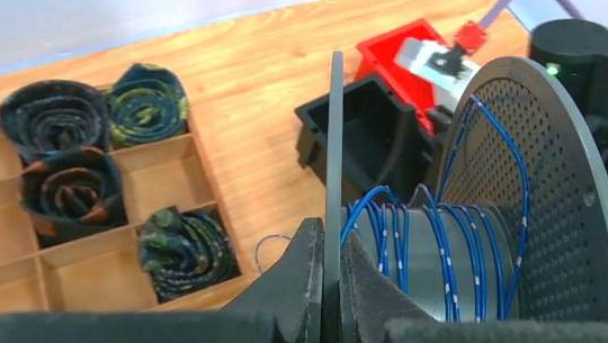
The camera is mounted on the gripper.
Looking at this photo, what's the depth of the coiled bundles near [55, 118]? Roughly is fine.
53cm
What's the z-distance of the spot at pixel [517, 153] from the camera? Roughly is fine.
16cm
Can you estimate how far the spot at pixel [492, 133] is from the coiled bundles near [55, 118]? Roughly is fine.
48cm
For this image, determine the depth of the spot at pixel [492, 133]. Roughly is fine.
18cm
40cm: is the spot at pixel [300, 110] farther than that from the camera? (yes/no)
Yes
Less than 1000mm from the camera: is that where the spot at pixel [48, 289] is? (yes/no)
Yes
